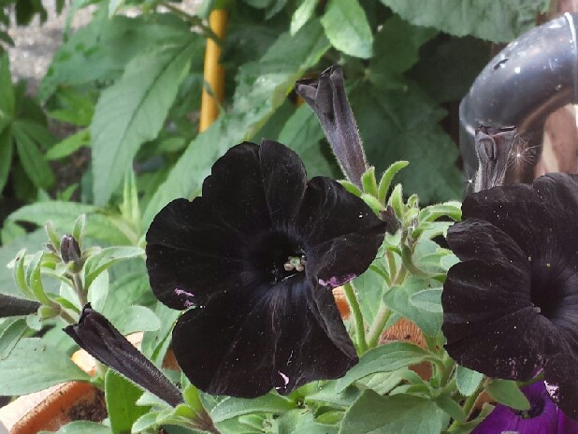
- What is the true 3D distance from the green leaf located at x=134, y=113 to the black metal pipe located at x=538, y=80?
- About 23.9 cm.
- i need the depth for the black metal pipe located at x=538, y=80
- Somewhere near 57.7 cm.
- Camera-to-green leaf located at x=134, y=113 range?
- Somewhere near 70.6 cm.
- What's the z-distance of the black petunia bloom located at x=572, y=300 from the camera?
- Somewhere near 40.4 cm.
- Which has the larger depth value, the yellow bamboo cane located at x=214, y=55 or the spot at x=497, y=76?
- I'd go with the yellow bamboo cane located at x=214, y=55.
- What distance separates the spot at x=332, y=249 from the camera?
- 38.6 cm, roughly.
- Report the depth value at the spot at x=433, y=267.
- 42.5 cm from the camera.
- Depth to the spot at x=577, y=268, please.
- I'd say 40.4 cm.
